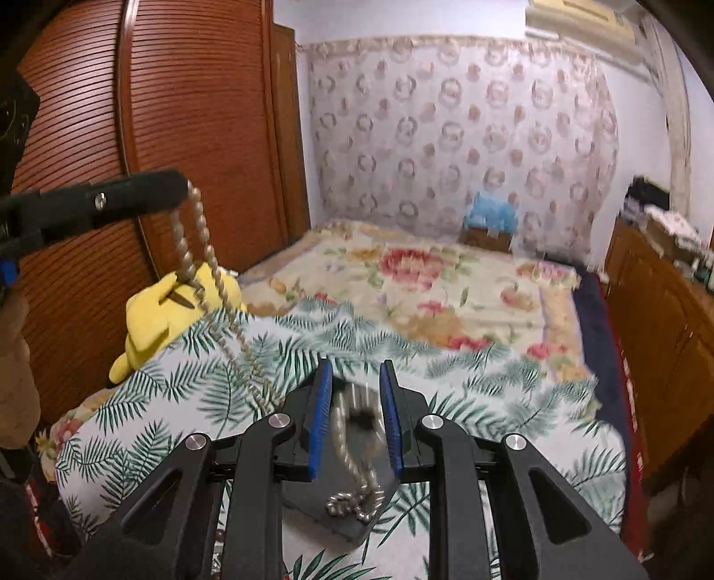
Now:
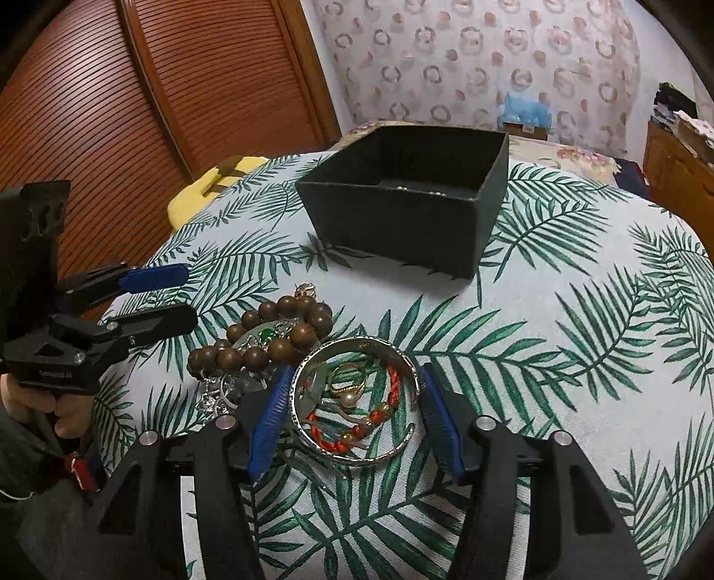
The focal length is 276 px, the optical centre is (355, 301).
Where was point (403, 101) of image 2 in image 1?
[373, 192]
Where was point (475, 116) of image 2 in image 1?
[441, 214]
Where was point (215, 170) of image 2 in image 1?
[174, 276]
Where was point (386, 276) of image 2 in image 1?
[302, 528]
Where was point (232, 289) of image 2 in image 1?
hidden
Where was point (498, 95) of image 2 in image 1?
[468, 194]
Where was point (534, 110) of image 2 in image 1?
[502, 212]
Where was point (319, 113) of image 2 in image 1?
[288, 205]
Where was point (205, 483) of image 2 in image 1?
on the gripper
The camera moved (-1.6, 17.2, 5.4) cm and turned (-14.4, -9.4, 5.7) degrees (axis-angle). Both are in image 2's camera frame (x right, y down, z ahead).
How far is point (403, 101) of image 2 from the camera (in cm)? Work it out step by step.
Same point in image 1: (373, 192)
Lens distortion: too large to triangulate
Depth ≈ 167.0 cm
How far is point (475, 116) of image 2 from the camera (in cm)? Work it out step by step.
Same point in image 1: (441, 214)
Lens distortion: too large to triangulate
Depth ≈ 150.6 cm
